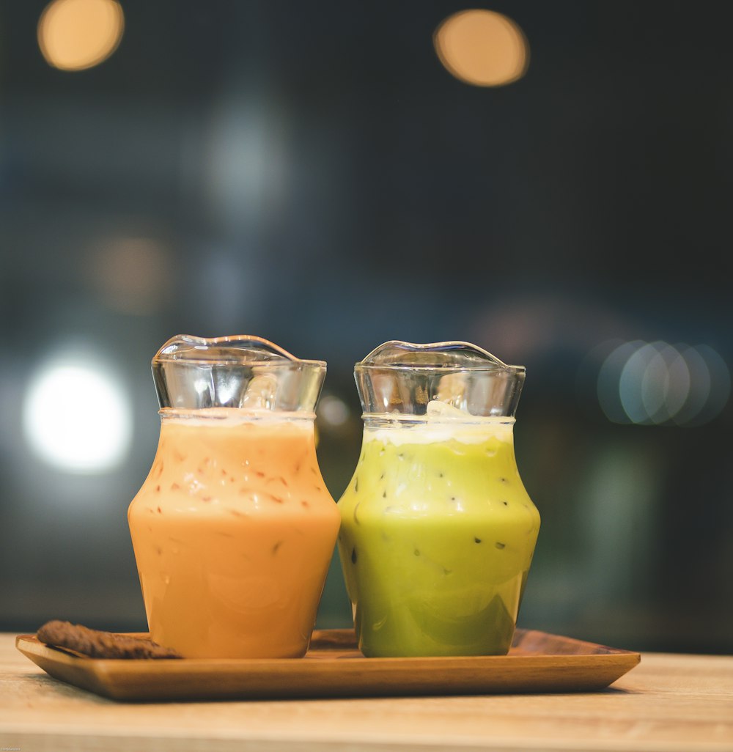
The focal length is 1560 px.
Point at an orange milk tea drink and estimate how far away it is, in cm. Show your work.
Pixel: (234, 502)
Endpoints: (231, 656), (234, 338)
Size in pixels = √((234 − 231)² + (656 − 338)²) = 318 px
Actual size ≈ 13.7 cm
Depth = focal length × actual size / size in pixels = 1560 × 13.7 / 318 = 67.2 cm
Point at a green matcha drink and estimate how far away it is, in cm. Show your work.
Pixel: (437, 537)
Endpoints: (429, 654), (456, 410)
Size in pixels = √((456 − 429)² + (654 − 410)²) = 245 px
Actual size ≈ 10.9 cm
Depth = focal length × actual size / size in pixels = 1560 × 10.9 / 245 = 69.4 cm
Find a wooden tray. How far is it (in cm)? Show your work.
Pixel: (341, 670)
Endpoints: (34, 661), (638, 661)
Size in pixels = 638 − 34 = 604 px
Actual size ≈ 25.1 cm
Depth = focal length × actual size / size in pixels = 1560 × 25.1 / 604 = 64.8 cm
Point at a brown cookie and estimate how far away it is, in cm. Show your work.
Pixel: (100, 642)
Endpoints: (37, 632), (182, 656)
Size in pixels = √((182 − 37)² + (656 − 632)²) = 147 px
Actual size ≈ 6.0 cm
Depth = focal length × actual size / size in pixels = 1560 × 6.0 / 147 = 63.7 cm
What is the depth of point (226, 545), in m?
0.656
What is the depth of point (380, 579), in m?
0.698
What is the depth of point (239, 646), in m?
0.668
